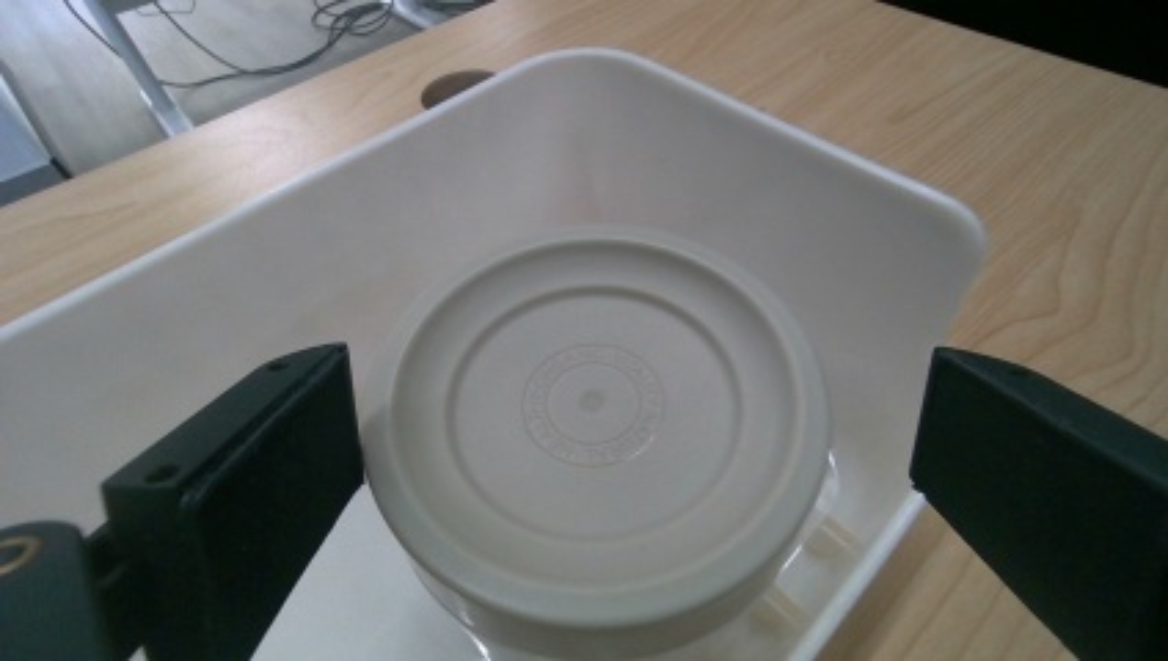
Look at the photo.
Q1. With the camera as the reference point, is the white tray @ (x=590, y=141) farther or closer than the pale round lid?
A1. farther

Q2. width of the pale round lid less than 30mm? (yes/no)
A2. no

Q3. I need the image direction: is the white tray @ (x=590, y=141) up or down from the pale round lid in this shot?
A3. up

